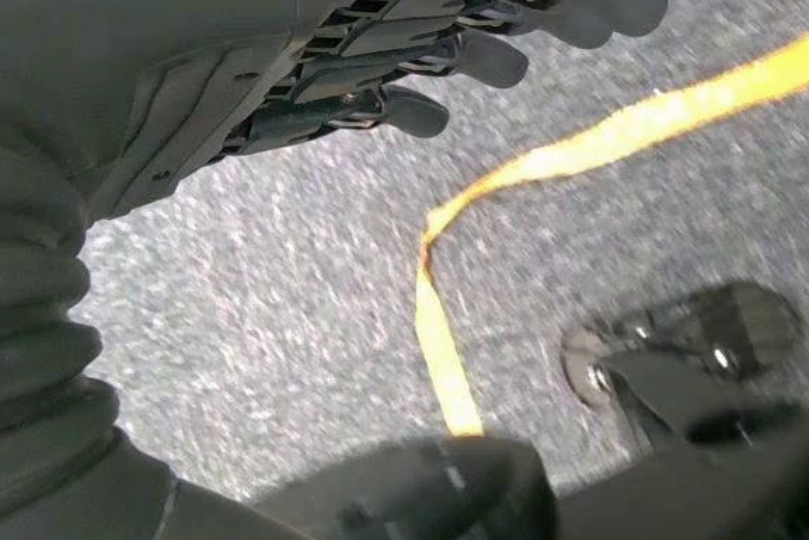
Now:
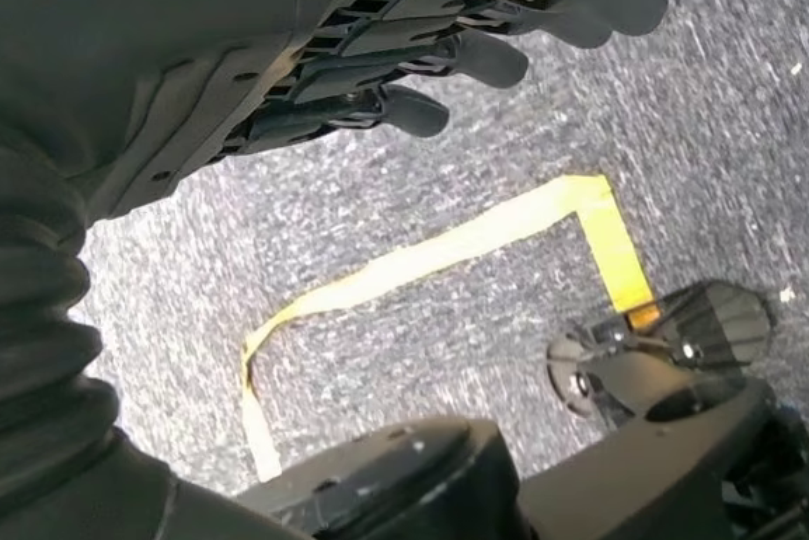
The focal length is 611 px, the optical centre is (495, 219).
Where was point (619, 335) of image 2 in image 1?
[640, 330]
